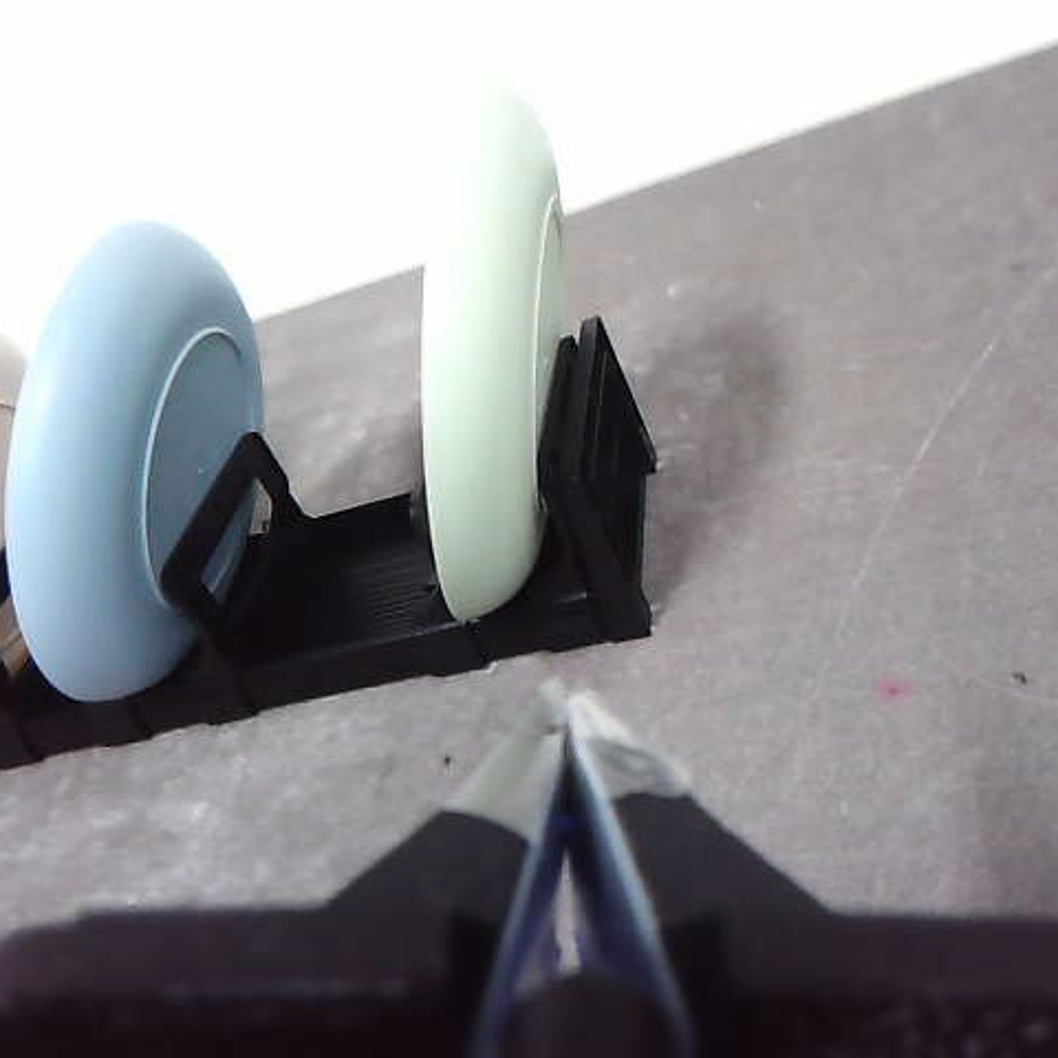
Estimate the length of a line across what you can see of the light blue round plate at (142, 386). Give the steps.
Actual size ≈ 18.1 cm
Opposite edges: (53, 684), (193, 240)
Size in the image = sqrt((193 - 53)^2 + (684 - 240)^2) = 466 px
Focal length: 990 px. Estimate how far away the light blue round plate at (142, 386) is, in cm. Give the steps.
Depth = focal length * actual size / size in the image = 990 * 18.1 / 466 = 38.5 cm
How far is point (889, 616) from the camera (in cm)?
34.0
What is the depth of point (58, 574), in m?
0.34
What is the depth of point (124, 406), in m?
0.34
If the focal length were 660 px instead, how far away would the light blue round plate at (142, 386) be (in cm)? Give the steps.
Depth = focal length * actual size / size in the image = 660 * 18.1 / 466 = 25.6 cm
